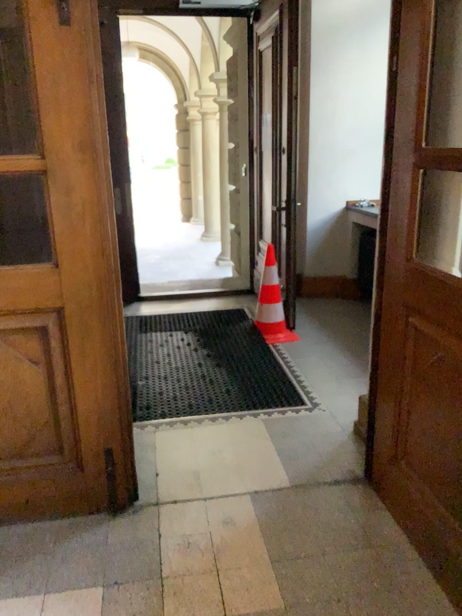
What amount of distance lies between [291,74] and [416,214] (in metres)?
2.36

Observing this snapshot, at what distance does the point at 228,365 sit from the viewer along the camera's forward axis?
3613 millimetres

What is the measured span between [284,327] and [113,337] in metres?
2.27

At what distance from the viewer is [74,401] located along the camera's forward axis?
6.55 ft

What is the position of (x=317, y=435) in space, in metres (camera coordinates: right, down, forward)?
(0.46, 0.70, 2.71)

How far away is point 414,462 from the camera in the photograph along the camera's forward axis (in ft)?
6.23

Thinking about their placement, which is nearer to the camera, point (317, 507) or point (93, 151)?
point (93, 151)

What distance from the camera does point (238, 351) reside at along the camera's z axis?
3.86 m

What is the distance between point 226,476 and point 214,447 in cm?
26

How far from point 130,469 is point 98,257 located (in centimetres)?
90

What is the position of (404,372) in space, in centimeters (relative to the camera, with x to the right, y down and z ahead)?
(66, 27, 195)

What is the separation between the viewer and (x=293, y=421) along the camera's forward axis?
2863mm

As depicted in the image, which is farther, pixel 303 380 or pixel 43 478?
pixel 303 380

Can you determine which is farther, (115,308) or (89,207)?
(115,308)

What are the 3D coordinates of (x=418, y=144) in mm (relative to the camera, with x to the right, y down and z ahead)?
(673, -559, 1846)

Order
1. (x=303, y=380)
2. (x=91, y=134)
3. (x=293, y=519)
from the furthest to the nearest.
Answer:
(x=303, y=380), (x=293, y=519), (x=91, y=134)

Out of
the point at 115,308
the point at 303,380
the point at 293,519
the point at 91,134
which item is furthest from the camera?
the point at 303,380

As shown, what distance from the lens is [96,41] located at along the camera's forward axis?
1683mm

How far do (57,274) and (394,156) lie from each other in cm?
129

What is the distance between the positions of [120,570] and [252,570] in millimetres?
479

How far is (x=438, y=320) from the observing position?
65.3 inches

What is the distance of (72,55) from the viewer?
1.65m

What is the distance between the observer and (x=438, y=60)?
179 cm
